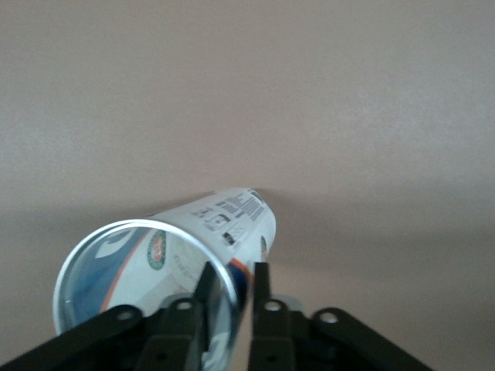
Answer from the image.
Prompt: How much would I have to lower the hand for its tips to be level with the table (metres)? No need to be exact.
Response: 0.17

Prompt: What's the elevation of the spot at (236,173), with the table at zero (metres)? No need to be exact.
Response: 0.00

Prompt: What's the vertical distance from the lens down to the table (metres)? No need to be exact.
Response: 0.34

